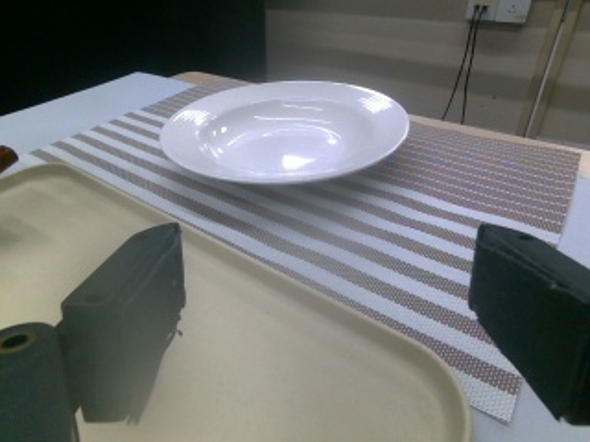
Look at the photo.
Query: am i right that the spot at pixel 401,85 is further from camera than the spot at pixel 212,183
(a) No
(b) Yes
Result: (b) Yes
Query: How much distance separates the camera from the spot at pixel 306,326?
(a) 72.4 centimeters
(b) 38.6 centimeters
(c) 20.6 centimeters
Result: (c) 20.6 centimeters
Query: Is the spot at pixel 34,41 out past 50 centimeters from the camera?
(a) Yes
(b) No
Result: (a) Yes
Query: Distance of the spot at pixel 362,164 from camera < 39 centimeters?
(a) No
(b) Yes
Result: (b) Yes
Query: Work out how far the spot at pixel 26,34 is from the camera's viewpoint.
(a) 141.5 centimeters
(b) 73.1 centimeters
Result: (b) 73.1 centimeters
